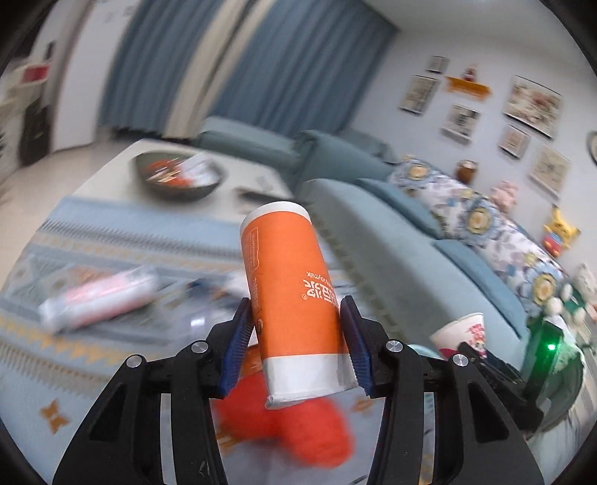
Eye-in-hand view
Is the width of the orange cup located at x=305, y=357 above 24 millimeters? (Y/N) Y
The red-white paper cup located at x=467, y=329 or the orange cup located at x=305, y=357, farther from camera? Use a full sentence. Looking at the red-white paper cup located at x=467, y=329 and the orange cup located at x=305, y=357, the one further back is the red-white paper cup.
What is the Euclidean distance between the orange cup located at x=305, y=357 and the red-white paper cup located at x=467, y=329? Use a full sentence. distance from the orange cup located at x=305, y=357 to the red-white paper cup located at x=467, y=329 is roughly 29.3 centimeters
